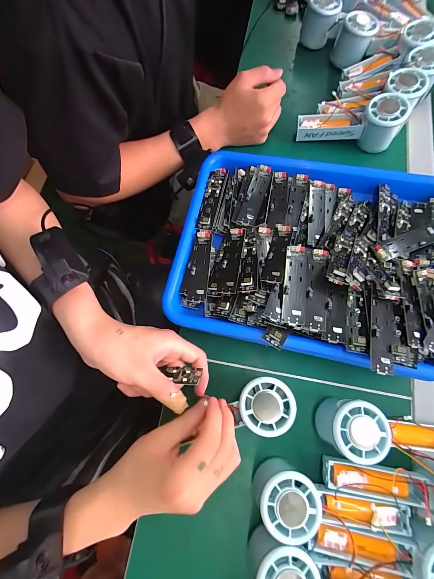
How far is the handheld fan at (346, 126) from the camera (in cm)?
41.7
